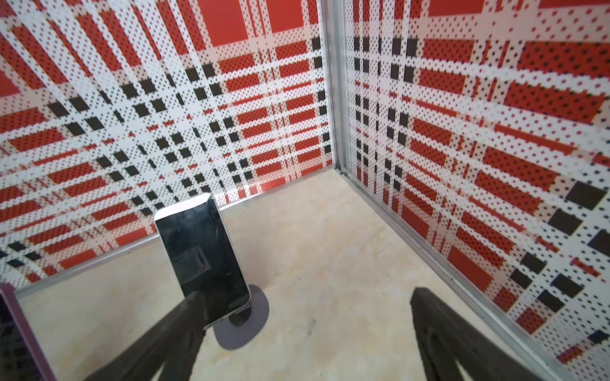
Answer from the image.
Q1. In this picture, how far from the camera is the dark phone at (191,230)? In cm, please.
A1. Approximately 26.7 cm.

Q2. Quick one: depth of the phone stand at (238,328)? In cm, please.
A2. The depth is 31.3 cm.

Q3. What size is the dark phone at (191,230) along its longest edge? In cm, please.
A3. I'd put the dark phone at (191,230) at 14.5 cm.

